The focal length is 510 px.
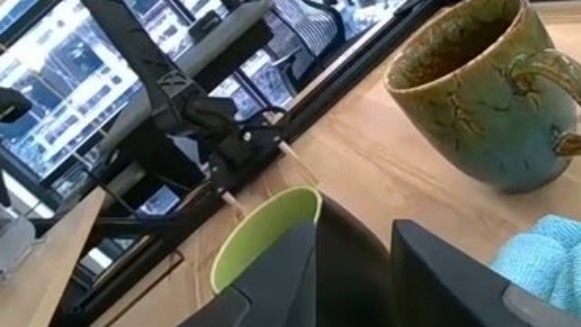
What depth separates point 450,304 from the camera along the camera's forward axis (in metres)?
0.072

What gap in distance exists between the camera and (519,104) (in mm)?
283

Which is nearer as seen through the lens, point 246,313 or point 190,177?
point 246,313

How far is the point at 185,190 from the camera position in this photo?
1095mm

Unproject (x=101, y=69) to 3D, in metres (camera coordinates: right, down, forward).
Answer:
(-1.250, -0.623, 3.398)

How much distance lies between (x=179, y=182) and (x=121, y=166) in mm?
122

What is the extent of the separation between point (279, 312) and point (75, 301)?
2.658ft

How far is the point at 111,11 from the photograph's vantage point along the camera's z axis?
0.665 meters

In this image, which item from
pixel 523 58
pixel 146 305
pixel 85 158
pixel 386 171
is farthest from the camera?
pixel 85 158

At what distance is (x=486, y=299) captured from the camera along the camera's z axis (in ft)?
0.228

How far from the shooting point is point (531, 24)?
279 mm

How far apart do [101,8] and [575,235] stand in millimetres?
616

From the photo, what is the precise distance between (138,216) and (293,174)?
243 mm

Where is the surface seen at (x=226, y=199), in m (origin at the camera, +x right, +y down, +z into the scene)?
(-0.090, 0.051, 0.729)

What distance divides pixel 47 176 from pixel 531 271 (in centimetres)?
370.3

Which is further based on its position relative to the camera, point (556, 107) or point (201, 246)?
point (201, 246)

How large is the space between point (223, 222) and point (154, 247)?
13.4cm

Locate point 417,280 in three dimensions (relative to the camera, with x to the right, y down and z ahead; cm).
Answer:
(2.2, 2.0, 8.7)

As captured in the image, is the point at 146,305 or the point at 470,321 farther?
the point at 146,305

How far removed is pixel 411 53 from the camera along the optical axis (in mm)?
357

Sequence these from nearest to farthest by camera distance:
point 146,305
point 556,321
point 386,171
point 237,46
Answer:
point 556,321, point 386,171, point 146,305, point 237,46

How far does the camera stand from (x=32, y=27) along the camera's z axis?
3.245m

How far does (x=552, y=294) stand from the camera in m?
0.216
